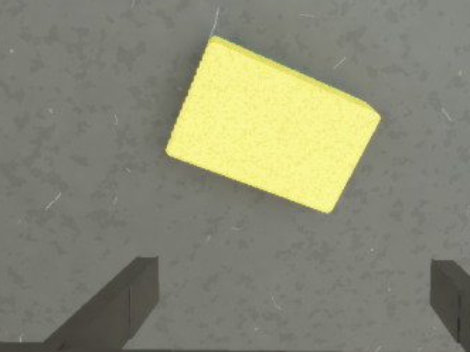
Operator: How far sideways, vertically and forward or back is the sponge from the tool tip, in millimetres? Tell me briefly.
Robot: Looks like 12 millimetres left, 51 millimetres up and 91 millimetres forward.
